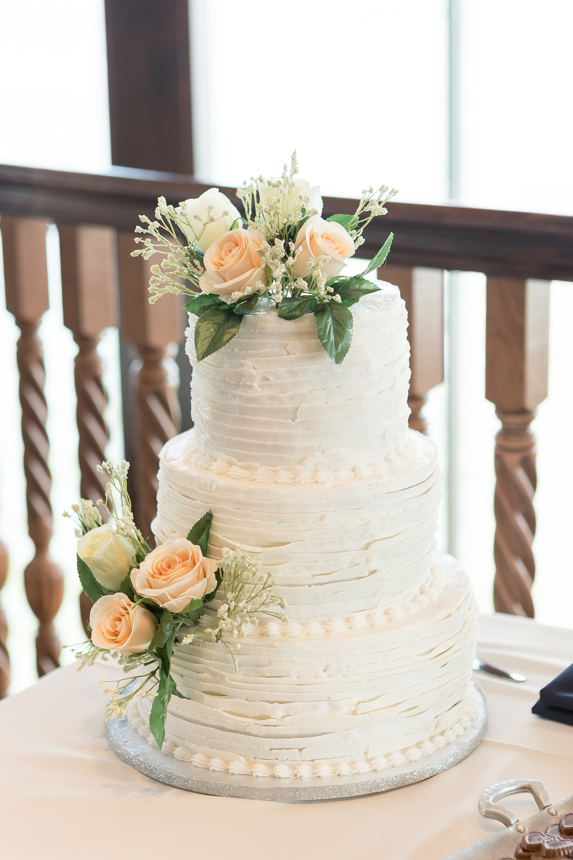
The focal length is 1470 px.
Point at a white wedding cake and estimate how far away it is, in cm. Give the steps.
Position in the image: (321, 554)
Edge pixels: (304, 316), (332, 774)
Apparent size = sqrt((332 - 304)^2 + (774 - 316)^2) = 459 px
Physical size: about 38.4 cm
Depth = focal length * physical size / apparent size = 1470 * 38.4 / 459 = 123.0 cm
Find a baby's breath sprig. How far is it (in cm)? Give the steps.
Position in the image: (241, 600)
Edge pixels: (234, 670), (259, 555)
Apparent size = sqrt((259 - 234)^2 + (670 - 555)^2) = 118 px
Physical size: about 9.5 cm
Depth = focal length * physical size / apparent size = 1470 * 9.5 / 118 = 118.3 cm
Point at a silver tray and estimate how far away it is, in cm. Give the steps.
Position in the image: (289, 787)
Edge pixels: (121, 759), (477, 746)
Apparent size = sqrt((477 - 121)^2 + (759 - 746)^2) = 356 px
Physical size: about 29.7 cm
Depth = focal length * physical size / apparent size = 1470 * 29.7 / 356 = 122.6 cm
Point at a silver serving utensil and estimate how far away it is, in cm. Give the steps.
Position in the image: (497, 671)
Edge pixels: (473, 664), (526, 680)
Apparent size = sqrt((526 - 473)^2 + (680 - 664)^2) = 55 px
Physical size: about 5.2 cm
Depth = focal length * physical size / apparent size = 1470 * 5.2 / 55 = 139.0 cm
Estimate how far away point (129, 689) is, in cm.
137.6
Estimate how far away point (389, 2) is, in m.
2.357
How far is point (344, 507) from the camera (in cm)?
121.1
